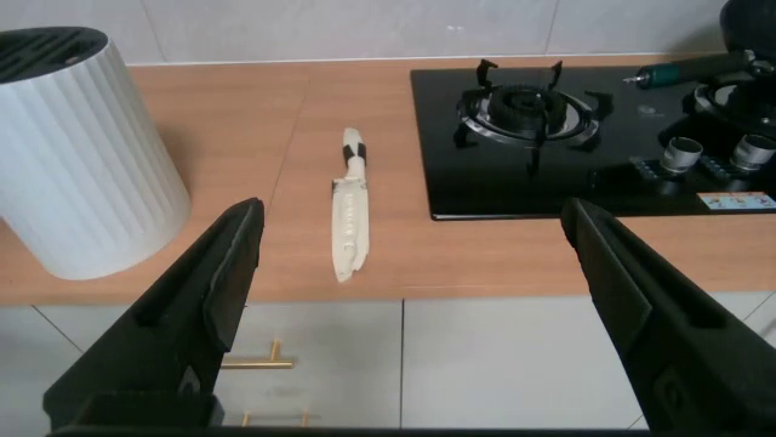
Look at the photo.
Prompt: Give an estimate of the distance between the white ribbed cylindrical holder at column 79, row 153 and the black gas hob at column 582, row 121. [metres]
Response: Around 0.626 metres.

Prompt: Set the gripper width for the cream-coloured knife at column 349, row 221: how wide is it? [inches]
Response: Around 1.6 inches.

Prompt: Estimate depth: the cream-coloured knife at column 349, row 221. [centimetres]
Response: Around 43.9 centimetres.

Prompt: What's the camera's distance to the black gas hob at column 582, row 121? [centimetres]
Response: Around 60.9 centimetres.

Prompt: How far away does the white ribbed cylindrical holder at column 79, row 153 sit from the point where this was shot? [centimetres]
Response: Around 31.7 centimetres.

